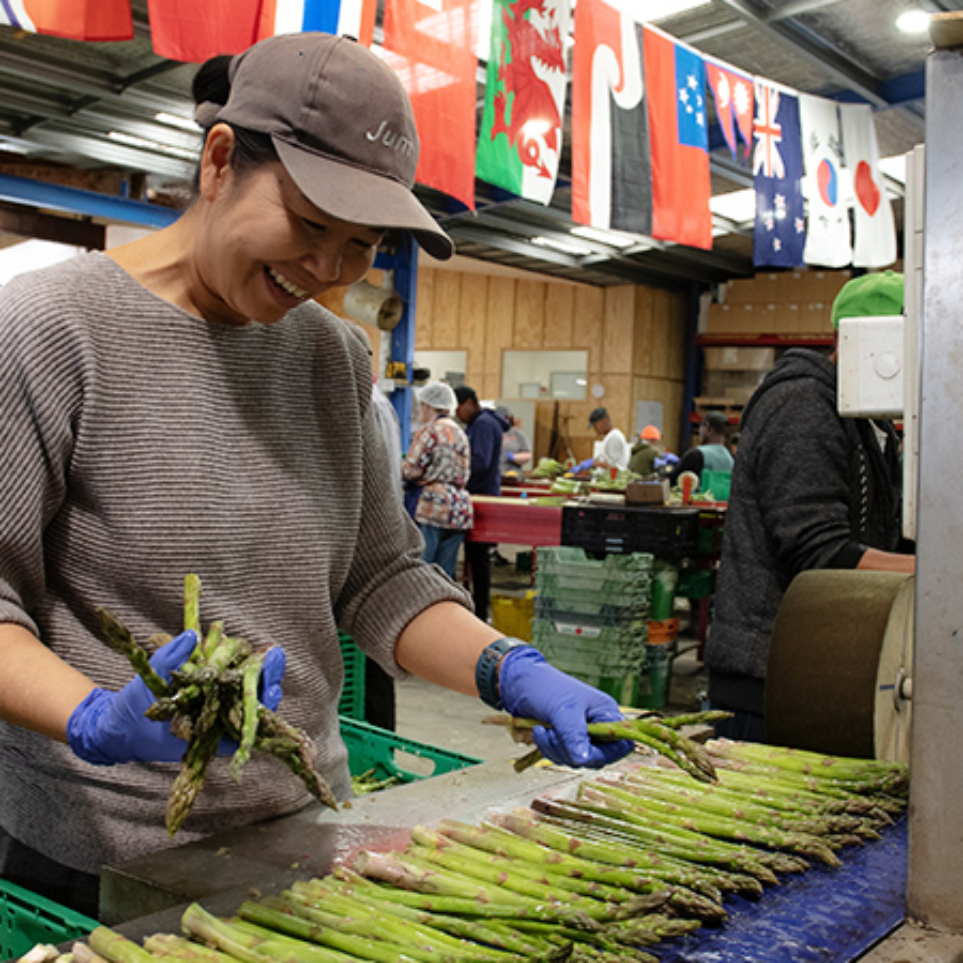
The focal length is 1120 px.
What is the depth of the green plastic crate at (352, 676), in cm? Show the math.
Opposite edges: (351, 638), (351, 719)
True span ≈ 36.7 cm
Span in the image = 719 − 638 = 81 px
Depth = focal length × true span / span in the image = 1120 × 36.7 / 81 = 507.5 cm
